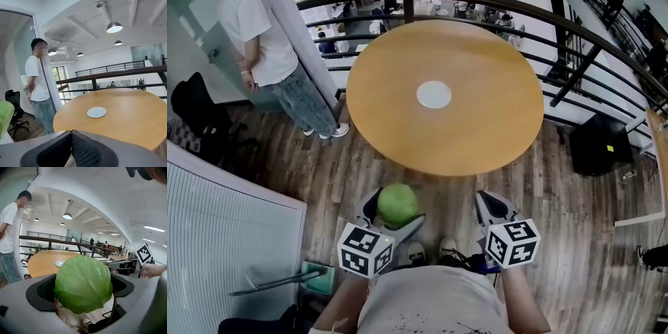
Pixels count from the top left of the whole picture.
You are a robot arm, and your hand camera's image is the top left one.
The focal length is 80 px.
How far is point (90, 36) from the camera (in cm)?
554.2
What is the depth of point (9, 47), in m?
2.195
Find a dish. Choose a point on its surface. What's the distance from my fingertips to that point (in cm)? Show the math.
Where the fingertips would meet: pixel (68, 126), depth ≈ 10.7 cm
Dish: pixel (97, 113), depth ≈ 61.3 cm
Forward = object depth - fingertip depth = 61.3 - 10.7 = 50.6 cm
Right of the fingertips ≈ 20.5 cm
Down from the fingertips ≈ 13.8 cm
Total distance = sqrt(forward^2 + right^2 + down^2) = sqrt(50.6^2 + 20.5^2 + 13.8^2) = 56.3 cm
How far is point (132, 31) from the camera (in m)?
4.469
